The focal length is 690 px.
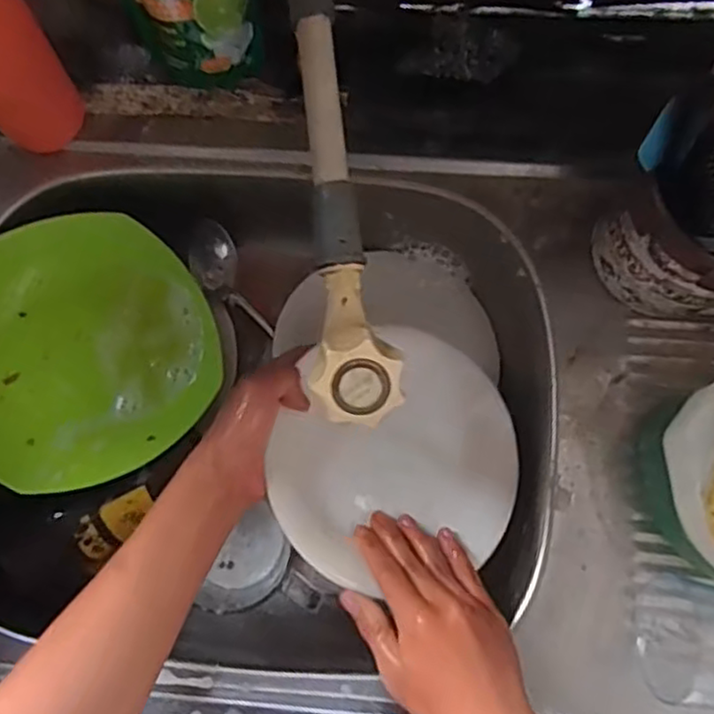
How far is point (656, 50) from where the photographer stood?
21.86 inches

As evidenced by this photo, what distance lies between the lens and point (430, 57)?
518mm

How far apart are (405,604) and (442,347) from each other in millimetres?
197

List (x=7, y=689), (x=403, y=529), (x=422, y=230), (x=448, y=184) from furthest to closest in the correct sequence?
(x=422, y=230) > (x=448, y=184) > (x=403, y=529) > (x=7, y=689)

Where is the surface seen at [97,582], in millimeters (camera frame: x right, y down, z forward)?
(-151, 131, 394)

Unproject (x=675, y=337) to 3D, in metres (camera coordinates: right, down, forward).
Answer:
(0.240, -0.016, 0.540)

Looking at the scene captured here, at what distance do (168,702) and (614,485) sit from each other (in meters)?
0.348

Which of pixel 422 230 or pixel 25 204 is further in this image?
pixel 422 230

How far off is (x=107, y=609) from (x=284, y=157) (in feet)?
1.197

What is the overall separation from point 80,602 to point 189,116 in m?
0.382

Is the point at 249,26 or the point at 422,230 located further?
the point at 422,230

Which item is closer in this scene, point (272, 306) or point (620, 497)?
point (620, 497)

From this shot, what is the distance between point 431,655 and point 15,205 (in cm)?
46.3

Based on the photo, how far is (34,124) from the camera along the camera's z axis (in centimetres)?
50.1

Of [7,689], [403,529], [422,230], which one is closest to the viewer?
[7,689]

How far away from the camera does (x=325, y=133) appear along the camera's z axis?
421 millimetres

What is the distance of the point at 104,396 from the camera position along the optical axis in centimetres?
57.1

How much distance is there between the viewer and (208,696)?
47.3cm

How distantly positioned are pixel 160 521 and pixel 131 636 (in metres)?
0.069

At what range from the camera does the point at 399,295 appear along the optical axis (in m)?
0.653

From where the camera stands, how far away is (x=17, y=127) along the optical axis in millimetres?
491

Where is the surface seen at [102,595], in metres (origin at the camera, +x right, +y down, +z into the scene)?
(-0.145, 0.135, 0.385)

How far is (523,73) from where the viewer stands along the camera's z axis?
53.4 cm
